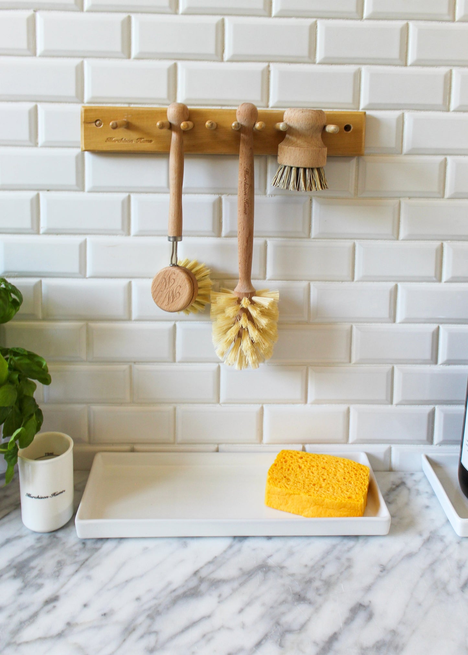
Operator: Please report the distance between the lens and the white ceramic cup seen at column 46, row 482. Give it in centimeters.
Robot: 92.3
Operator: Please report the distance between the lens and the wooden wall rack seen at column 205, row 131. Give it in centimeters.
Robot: 95.0
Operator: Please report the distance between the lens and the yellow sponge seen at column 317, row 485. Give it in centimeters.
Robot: 96.2
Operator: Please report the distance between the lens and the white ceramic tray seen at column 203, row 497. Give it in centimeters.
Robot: 98.8
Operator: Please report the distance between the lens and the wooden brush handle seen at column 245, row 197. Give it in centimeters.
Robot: 93.6
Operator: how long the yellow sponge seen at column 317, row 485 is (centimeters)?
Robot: 11.3
